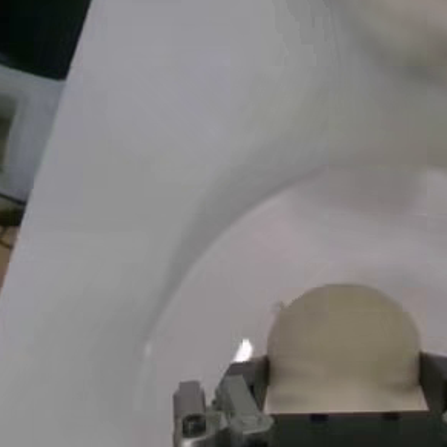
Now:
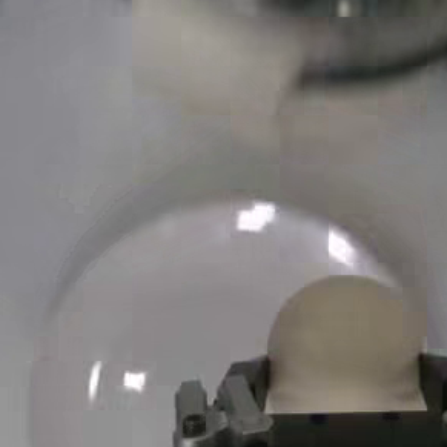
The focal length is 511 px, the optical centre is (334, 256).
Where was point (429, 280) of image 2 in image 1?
out of view
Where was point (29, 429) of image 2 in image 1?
[137, 427]
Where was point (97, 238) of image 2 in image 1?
[228, 196]
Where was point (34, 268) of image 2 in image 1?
[151, 226]
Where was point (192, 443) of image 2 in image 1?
on the gripper
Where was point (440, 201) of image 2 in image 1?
out of view
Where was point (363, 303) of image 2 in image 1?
moved
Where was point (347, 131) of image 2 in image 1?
out of view
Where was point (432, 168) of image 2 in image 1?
out of view
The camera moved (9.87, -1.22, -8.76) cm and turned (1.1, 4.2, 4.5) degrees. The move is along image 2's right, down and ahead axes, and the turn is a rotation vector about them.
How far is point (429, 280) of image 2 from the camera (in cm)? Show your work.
Match in image 1: out of view, so can't triangulate
Depth ≈ 45.6 cm
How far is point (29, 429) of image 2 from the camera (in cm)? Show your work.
Match in image 1: (137, 427)
Lens distortion: small
With the camera's turn undone = (137, 427) rotated by (-1.1, -4.2, -4.5) degrees = (106, 461)
Shift in x = 106 − 29 = 77 px
Pixels from centre = 106 − 334 = -228 px
Depth = (focal length × move right − pixels from centre × move ahead) / shift = (511 × 9.87 − (-228) × (-8.76)) / 77 = (5043.57 − 1997.28) / 77 = 3046.29 / 77 = 39.6 cm
